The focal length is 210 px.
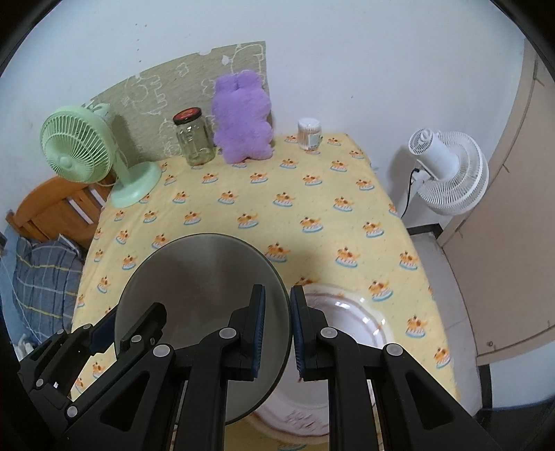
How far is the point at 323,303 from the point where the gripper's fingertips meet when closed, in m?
0.14

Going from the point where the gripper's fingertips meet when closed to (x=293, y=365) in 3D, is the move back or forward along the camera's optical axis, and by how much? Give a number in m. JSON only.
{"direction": "forward", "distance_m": 0.099}

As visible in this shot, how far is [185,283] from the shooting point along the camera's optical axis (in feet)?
0.50

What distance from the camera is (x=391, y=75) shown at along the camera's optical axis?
39.6 centimetres

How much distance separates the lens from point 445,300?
2.972ft

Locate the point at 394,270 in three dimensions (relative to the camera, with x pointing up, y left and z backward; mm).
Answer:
(-54, -197, -313)

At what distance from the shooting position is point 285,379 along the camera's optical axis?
0.719 feet

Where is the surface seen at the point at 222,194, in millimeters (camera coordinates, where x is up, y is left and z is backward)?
(91, 112, -433)

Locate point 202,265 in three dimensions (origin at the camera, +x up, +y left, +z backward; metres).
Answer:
(-0.020, 0.054, -0.150)

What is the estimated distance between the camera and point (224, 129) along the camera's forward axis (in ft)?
1.42

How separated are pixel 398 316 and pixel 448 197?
432mm

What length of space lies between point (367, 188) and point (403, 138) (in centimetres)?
37.3

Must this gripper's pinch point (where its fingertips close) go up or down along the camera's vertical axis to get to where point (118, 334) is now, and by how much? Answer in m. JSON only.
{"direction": "down", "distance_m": 0.030}

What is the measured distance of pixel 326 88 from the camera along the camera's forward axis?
1.461ft

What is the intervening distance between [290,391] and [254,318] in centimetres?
19.6

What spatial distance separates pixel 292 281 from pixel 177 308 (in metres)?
0.20

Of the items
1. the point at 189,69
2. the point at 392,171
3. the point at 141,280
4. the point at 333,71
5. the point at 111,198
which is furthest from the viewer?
the point at 392,171

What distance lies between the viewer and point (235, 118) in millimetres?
409

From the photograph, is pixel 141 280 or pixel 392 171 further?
pixel 392 171

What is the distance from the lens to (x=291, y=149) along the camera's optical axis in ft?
1.66

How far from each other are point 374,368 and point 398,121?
0.71 meters

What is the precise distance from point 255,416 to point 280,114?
62.2 centimetres

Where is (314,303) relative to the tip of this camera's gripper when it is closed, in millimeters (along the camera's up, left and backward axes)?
(-43, -46, -119)

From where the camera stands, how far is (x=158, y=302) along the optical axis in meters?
0.14

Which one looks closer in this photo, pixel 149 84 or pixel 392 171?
pixel 149 84

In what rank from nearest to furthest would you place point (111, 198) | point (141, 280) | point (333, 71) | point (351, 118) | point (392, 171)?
point (141, 280) < point (333, 71) < point (111, 198) < point (351, 118) < point (392, 171)

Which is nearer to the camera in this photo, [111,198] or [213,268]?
[213,268]
